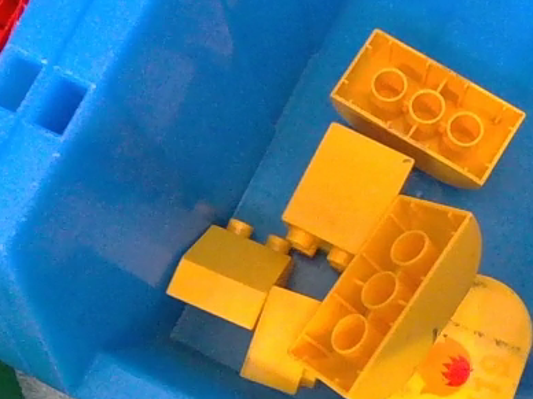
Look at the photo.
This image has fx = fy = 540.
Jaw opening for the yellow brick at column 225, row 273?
about 1.2 inches
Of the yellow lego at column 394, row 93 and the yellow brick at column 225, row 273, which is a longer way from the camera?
the yellow lego
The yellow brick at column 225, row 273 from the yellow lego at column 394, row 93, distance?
about 3.7 inches
